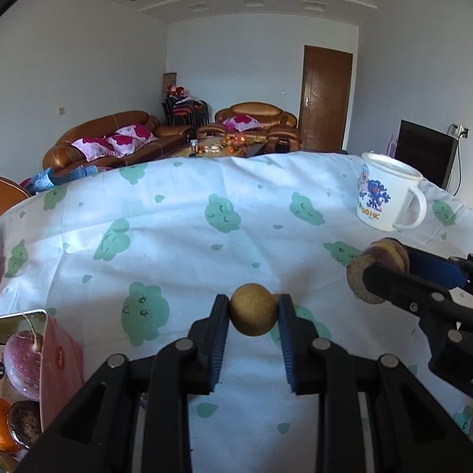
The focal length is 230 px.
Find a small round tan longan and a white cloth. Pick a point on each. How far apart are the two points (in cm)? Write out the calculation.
Small round tan longan: at (252, 311), depth ≈ 10.6 cm
White cloth: at (167, 233), depth ≈ 25.9 cm
Offset across the image ≈ 11.1 cm
Depth offset = 25.9 - 10.6 = 15.3 cm
Total distance = √(offset across the image² + depth offset²) = √(11.1² + 15.3²) = 18.9 cm
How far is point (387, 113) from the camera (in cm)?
221.7
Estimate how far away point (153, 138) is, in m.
2.578
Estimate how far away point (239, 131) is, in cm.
295.2
